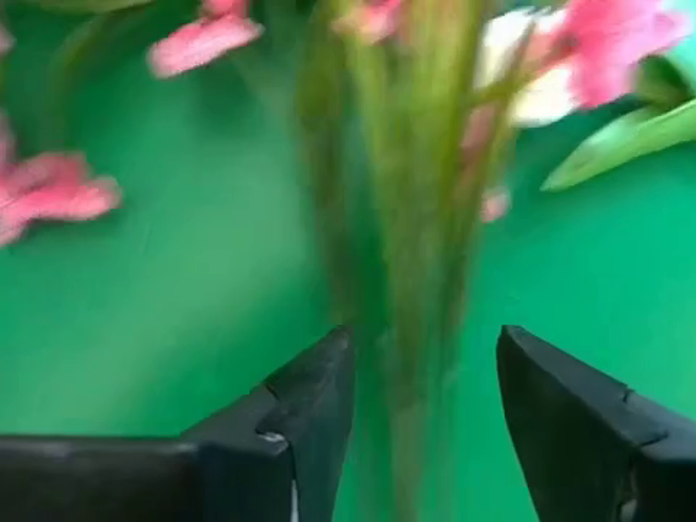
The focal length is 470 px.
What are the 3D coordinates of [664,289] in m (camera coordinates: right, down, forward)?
(0.119, 0.011, 0.169)

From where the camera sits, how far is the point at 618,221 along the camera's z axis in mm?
169

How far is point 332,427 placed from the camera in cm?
7.8

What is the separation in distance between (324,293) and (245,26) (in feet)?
0.282

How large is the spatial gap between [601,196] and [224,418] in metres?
0.159

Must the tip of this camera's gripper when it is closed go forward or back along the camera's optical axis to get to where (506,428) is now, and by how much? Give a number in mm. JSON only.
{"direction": "back", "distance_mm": 30}

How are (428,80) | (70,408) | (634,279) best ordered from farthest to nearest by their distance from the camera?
(634,279)
(70,408)
(428,80)

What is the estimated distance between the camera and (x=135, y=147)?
0.499ft

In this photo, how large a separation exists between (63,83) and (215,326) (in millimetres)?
90

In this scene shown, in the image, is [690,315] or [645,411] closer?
[645,411]

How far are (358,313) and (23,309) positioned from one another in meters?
0.101

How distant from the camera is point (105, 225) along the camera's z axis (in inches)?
5.88

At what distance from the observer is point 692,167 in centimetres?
17.4

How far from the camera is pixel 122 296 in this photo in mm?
148

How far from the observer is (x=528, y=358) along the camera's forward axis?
0.273 feet

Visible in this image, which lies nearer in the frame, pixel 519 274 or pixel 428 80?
pixel 428 80

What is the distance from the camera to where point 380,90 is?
128 millimetres

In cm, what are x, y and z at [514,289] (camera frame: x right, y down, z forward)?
(5.8, 1.0, 16.2)

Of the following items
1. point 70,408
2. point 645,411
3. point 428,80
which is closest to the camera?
point 645,411

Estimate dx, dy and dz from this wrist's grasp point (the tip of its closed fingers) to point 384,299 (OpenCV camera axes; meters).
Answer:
(-0.004, -0.008, 0.035)

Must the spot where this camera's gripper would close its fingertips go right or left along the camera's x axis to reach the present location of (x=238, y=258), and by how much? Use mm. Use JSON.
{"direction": "left", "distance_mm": 50}

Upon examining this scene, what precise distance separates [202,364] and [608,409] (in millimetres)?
120

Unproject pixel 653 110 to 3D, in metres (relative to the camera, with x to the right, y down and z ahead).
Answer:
(0.105, -0.052, 0.156)

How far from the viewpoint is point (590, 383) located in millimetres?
72

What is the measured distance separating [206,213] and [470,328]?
0.302 feet

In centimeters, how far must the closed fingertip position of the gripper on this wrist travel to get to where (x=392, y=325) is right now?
3.3
